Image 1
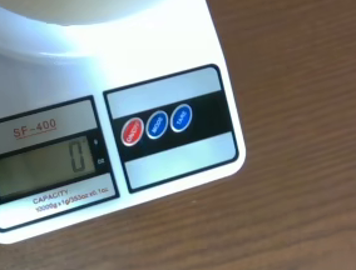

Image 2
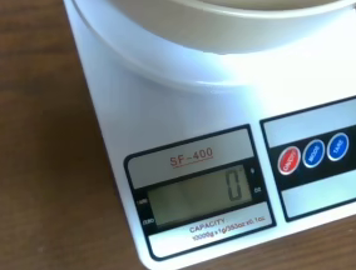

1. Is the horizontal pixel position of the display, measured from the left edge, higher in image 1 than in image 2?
no
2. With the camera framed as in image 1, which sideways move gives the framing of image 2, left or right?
left
